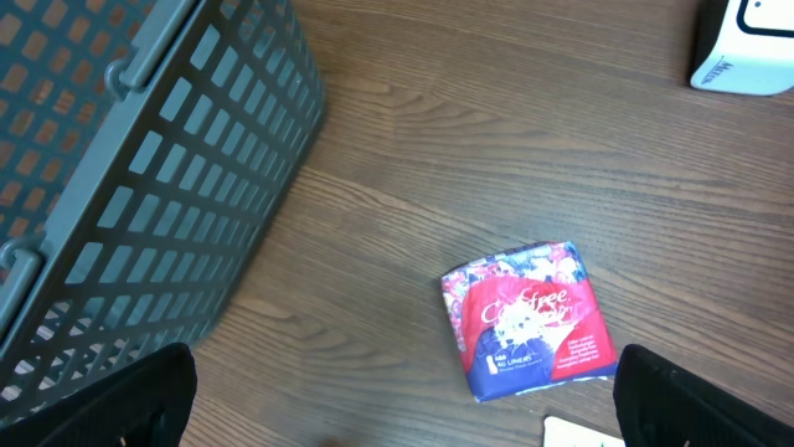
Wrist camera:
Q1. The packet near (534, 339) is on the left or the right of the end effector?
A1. Right.

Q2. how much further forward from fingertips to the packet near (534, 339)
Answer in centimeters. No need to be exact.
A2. Roughly 20 cm ahead of the tips.

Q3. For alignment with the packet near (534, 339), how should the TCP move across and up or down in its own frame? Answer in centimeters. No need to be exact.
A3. The gripper should go 12 cm right and 17 cm down.

